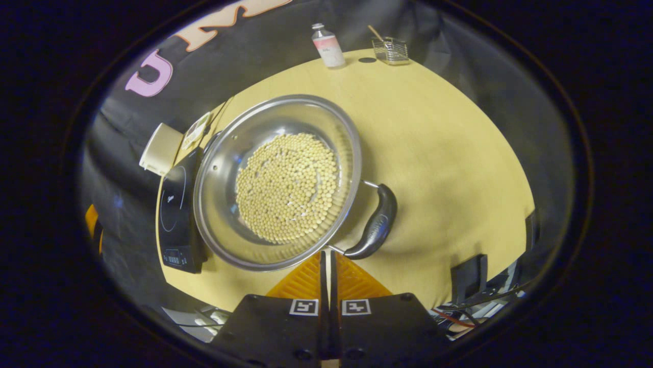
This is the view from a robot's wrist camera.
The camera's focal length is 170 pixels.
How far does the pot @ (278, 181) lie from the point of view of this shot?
Roughly 255mm from the viewpoint.
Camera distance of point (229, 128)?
The camera is 240mm from point (229, 128).
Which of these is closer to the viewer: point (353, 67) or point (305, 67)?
It's point (353, 67).
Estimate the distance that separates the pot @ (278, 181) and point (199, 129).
I'd say 476mm.
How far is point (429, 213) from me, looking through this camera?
The depth is 186mm.
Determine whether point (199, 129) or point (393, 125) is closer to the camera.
Closer: point (393, 125)
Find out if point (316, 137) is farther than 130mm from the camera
yes
